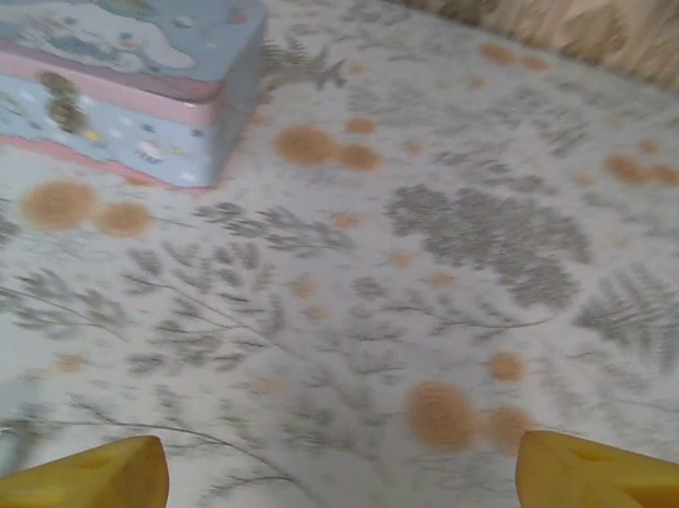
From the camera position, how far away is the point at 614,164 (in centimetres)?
43.6

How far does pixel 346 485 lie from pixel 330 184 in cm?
20.4

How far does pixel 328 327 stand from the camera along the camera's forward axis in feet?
0.936

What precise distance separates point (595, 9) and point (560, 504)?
0.573 meters

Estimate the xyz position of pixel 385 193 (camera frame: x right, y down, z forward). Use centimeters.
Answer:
(3.4, -4.4, 36.2)

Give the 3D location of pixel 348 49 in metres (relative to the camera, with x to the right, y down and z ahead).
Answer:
(0.009, -0.194, 0.473)

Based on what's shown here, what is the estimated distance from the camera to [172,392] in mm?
246

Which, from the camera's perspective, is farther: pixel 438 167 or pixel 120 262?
pixel 438 167

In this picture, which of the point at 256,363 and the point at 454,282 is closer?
the point at 256,363

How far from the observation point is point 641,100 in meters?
0.517

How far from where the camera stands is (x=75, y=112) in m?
0.292

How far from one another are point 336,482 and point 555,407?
5.32 inches

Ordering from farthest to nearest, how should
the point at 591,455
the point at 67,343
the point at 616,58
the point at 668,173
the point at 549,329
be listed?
the point at 616,58
the point at 668,173
the point at 549,329
the point at 67,343
the point at 591,455

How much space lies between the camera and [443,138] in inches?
16.35

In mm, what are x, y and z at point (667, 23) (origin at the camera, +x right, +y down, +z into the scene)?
(333, -235, 506)

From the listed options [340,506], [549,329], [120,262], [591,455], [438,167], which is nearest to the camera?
[591,455]

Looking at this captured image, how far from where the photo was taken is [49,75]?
0.901ft

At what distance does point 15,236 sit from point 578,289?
36.0 centimetres

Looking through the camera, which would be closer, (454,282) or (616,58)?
(454,282)

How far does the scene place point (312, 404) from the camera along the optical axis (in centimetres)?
25.5

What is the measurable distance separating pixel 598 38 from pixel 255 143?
405 mm

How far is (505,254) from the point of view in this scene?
0.346 meters

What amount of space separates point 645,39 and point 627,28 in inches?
0.93
